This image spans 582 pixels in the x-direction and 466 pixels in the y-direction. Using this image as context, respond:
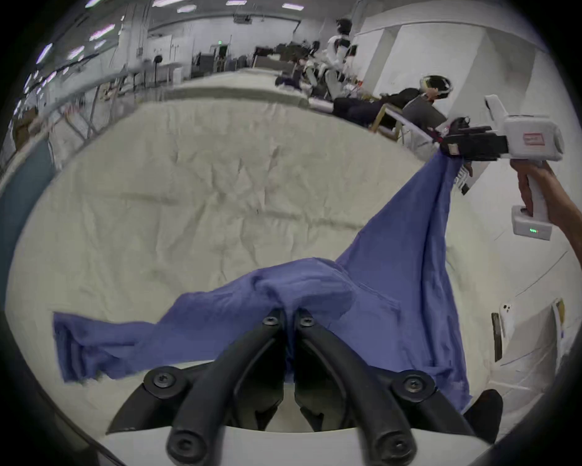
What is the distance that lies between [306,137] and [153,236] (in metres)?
0.474

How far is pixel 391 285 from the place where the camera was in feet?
0.638

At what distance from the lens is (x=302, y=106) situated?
1.040 metres

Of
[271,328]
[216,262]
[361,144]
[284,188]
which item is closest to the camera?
[271,328]

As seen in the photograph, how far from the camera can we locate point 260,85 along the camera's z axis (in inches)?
42.35

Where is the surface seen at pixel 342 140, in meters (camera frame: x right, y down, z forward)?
(0.183, -0.328, 0.554)

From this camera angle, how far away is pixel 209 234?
0.225 metres

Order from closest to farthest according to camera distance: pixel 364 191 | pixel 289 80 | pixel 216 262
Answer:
pixel 216 262, pixel 364 191, pixel 289 80

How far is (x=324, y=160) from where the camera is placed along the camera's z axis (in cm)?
41.9

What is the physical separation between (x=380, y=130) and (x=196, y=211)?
62.93 inches

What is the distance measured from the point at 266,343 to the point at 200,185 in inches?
11.06

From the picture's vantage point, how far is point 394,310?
18.8 centimetres

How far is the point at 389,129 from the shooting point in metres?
1.275

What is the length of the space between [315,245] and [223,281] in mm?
137

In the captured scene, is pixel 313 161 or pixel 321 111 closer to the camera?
pixel 313 161

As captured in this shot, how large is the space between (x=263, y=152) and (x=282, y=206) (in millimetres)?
177

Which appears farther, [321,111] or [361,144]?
[321,111]

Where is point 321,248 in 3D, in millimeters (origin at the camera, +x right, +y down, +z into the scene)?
(45, 23, 255)

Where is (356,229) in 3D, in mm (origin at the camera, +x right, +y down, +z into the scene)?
(117, -7, 298)

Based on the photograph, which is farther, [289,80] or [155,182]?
[289,80]

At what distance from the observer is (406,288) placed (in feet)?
0.634

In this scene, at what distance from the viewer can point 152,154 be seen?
29.6 centimetres
